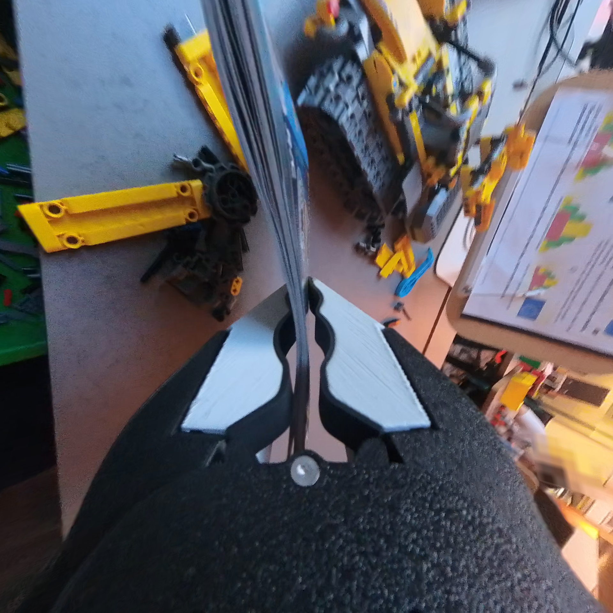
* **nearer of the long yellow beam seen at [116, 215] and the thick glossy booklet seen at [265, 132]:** thick glossy booklet
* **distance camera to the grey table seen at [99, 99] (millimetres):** 129
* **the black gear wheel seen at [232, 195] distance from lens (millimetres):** 176
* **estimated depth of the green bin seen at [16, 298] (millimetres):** 252
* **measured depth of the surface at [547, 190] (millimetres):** 325
